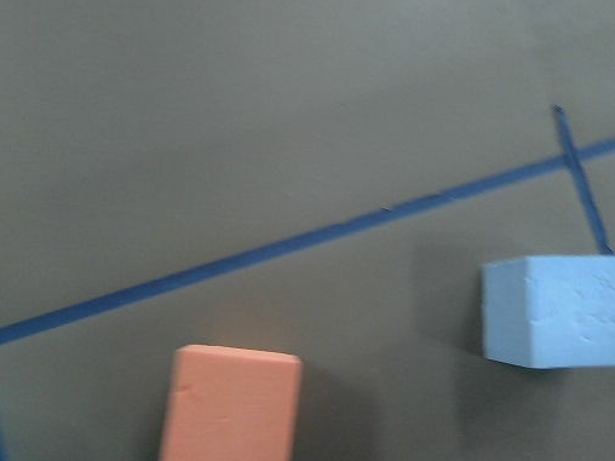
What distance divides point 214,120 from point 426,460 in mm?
252

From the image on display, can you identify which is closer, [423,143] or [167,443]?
[167,443]

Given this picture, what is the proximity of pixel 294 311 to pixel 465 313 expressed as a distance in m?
0.110

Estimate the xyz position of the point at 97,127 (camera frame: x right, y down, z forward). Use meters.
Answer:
(-0.132, -0.065, 0.354)

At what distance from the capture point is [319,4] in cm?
38.0

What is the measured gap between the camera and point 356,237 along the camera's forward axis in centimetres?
36.3

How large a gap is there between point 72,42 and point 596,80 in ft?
1.160

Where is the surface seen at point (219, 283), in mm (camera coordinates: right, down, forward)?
(-55, 33, 350)

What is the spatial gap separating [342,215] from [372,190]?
0.086ft

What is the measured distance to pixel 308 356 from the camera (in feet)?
1.147

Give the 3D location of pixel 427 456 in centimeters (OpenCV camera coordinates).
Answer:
(7.5, 14.1, 34.9)

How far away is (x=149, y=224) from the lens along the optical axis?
35.0 cm

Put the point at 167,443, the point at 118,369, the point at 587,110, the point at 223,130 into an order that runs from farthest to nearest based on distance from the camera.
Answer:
the point at 587,110 → the point at 223,130 → the point at 118,369 → the point at 167,443

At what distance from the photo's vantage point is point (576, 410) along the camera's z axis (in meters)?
0.363

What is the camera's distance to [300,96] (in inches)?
14.59

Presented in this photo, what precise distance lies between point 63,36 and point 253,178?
15.2cm

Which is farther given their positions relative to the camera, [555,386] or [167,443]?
[555,386]

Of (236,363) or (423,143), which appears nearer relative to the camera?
(236,363)

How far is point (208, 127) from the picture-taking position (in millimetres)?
361

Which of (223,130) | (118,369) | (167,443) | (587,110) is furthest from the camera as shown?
(587,110)

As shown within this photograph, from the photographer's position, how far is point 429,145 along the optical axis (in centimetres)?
37.5

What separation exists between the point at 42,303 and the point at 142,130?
0.122 meters

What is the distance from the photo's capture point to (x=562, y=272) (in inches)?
12.33
